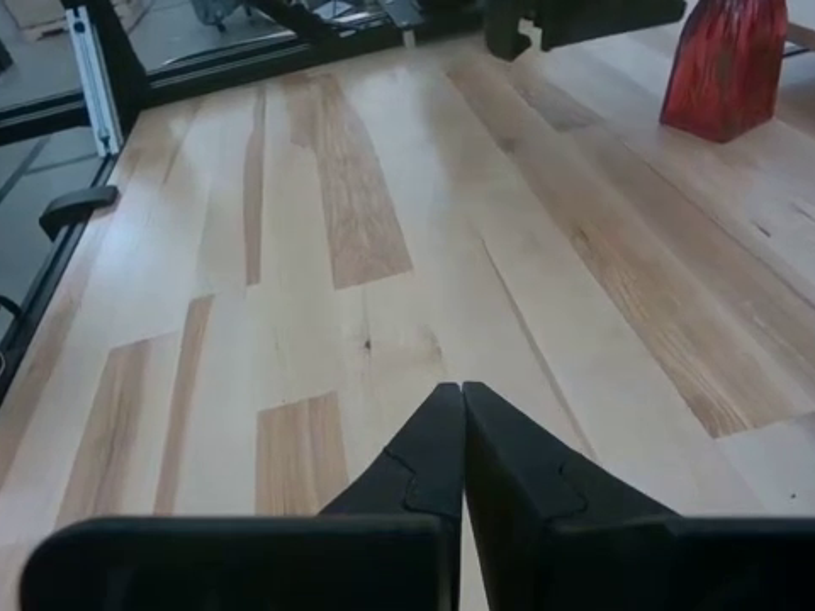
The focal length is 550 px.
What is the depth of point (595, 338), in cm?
25.3
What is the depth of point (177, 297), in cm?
33.4
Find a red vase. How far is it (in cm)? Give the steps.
Position in the image: (729, 58)
Opposite edges: (674, 58), (777, 75)
Span in the image = √((777 - 674)² + (75 - 58)²) = 104 px
Real span ≈ 6.5 cm
Depth = focal length · real span / span in the image = 550 · 6.5 / 104 = 34.4 cm
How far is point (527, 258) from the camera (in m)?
0.304
